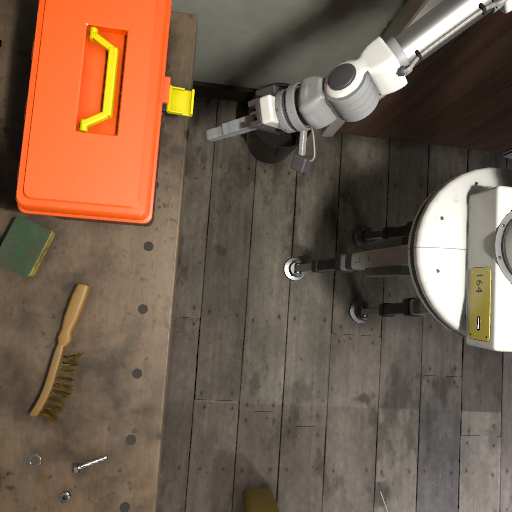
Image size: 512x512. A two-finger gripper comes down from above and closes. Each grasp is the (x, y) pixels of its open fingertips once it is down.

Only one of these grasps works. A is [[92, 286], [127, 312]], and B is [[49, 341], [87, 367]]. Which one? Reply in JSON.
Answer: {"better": "B", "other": "finger_hits_object"}

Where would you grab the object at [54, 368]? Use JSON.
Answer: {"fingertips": [[53, 344], [88, 354]]}

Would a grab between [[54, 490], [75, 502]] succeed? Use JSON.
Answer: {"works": true}

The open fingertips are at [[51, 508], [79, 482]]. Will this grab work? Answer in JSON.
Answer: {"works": false, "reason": "slips"}

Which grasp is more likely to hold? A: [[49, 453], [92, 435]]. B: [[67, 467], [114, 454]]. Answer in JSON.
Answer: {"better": "B", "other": "misses"}

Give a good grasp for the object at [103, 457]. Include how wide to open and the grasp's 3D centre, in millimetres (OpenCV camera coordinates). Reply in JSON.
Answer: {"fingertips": [[82, 447], [96, 477]], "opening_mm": 60, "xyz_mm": [-301, 374, 759]}

